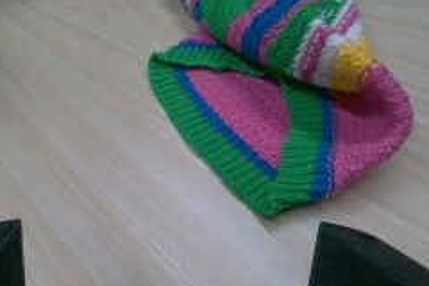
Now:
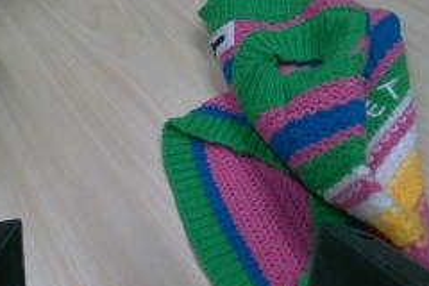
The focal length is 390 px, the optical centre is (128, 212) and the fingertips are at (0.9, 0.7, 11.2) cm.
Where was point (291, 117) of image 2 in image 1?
[255, 14]
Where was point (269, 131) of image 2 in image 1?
[238, 35]
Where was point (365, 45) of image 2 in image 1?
out of view
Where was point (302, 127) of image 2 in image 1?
[265, 17]
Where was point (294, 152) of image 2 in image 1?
[261, 39]
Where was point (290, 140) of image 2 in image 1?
[257, 30]
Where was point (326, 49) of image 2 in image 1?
out of view
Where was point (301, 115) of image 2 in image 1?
[262, 9]
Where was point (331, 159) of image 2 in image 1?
[292, 28]
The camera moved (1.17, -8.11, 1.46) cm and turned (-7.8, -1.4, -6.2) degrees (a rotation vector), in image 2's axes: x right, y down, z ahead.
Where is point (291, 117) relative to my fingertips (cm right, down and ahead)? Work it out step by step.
In image 1: (255, 14)
Lens distortion: small
Without the rotation = (255, 14) rotated by (7.8, 1.4, 6.2) degrees = (302, -43)
Parallax in y = -43 - 117 = -160 px
Pixels from centre = -43 - 212 = -255 px
Depth = (focal length * move down - pixels from centre * move ahead) / parallax = (390 * (-8.11) - (-255) * 1.46) / (-160) = (-3162.9 - (-372.3)) / (-160) = -2790.6 / (-160) = 17.4 cm
Right of the camera = (x - centre x) * depth / focal length = (291 - 128) * 17.4 / 390 = 7.3 cm
Down from the camera = (y - centre y) * depth / focal length = (117 - 212) * 17.4 / 390 = -4.2 cm
Offset = (right, down, depth) - fingertips = (7.3, -4.2, 17.4) - (0.9, 0.7, 11.2) = (6.4, -4.9, 6.2) cm
Would closing now pinch that exact spot? no
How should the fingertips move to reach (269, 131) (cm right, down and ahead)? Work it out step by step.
In image 1: (238, 35)
Lens distortion: small
Without the rotation = (238, 35) rotated by (7.8, 1.4, 6.2) degrees = (280, -20)
Parallax in y = -20 - 131 = -151 px
Pixels from centre = -20 - 212 = -232 px
Depth = (focal length * move down - pixels from centre * move ahead) / parallax = (390 * (-8.11) - (-232) * 1.46) / (-151) = (-3162.9 - (-338.72)) / (-151) = -2824.18 / (-151) = 18.7 cm
Right of the camera = (x - centre x) * depth / focal length = (269 - 128) * 18.7 / 390 = 6.8 cm
Down from the camera = (y - centre y) * depth / focal length = (131 - 212) * 18.7 / 390 = -3.9 cm
Offset = (right, down, depth) - fingertips = (6.8, -3.9, 18.7) - (0.9, 0.7, 11.2) = (5.9, -4.6, 7.5) cm
Would closing now pinch that exact spot? no
